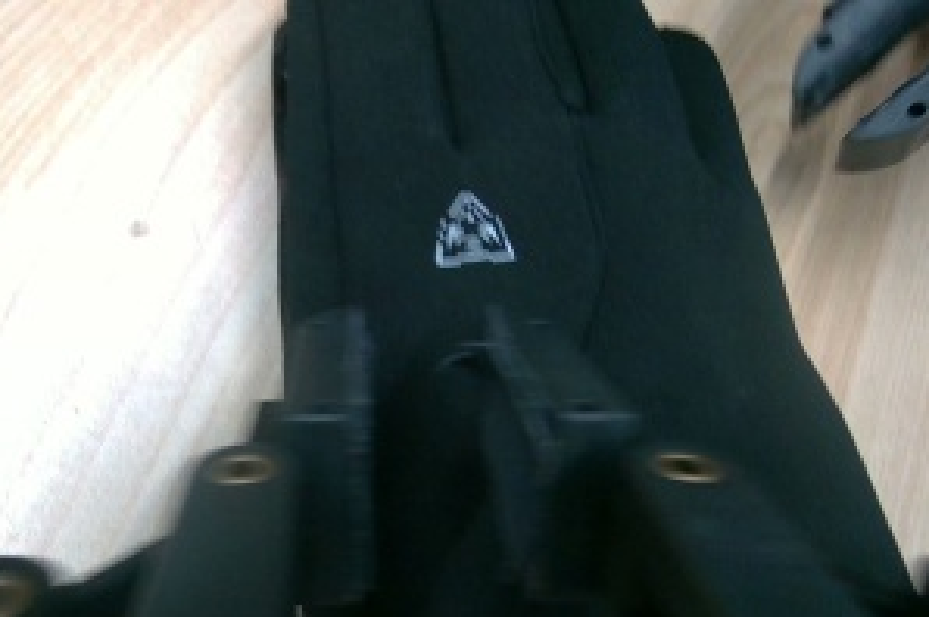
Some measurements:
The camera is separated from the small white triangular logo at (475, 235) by 129 millimeters.
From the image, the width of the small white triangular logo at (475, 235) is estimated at 13 millimeters.
